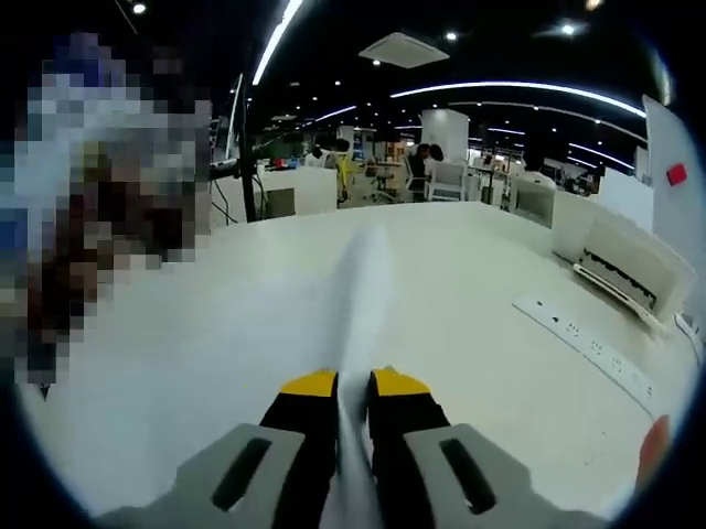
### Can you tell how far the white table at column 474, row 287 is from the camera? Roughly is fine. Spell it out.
twenty-six centimetres

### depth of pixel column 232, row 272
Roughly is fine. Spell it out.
twenty-eight centimetres

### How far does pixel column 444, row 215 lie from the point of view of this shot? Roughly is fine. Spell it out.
fifty-seven centimetres

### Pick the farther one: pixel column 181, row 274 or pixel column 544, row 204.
pixel column 544, row 204

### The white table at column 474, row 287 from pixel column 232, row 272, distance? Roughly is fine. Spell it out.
thirty-two centimetres

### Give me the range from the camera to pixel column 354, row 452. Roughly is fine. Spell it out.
eight centimetres

